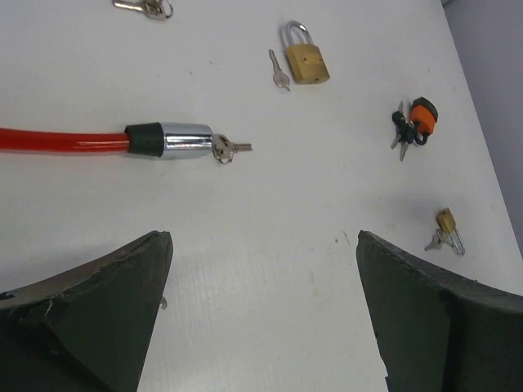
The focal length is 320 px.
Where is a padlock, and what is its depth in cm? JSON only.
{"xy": [304, 56], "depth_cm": 34.4}
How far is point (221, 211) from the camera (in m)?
0.258
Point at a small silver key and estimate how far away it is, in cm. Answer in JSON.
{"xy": [282, 81], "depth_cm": 33.6}
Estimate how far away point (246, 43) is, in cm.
32.1
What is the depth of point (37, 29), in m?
0.211
